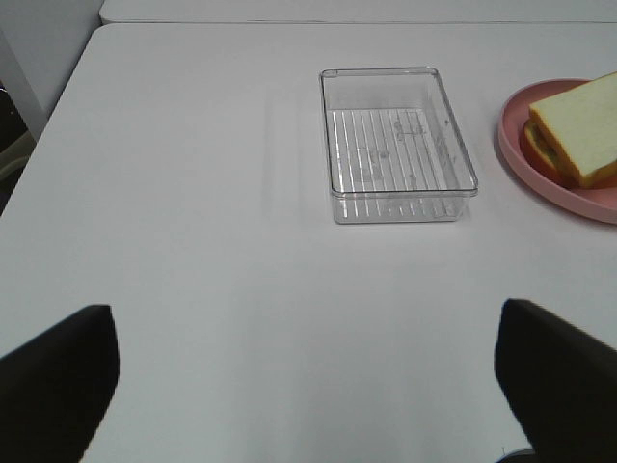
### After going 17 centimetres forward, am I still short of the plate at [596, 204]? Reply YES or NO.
YES.

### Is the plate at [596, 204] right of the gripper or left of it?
Right.

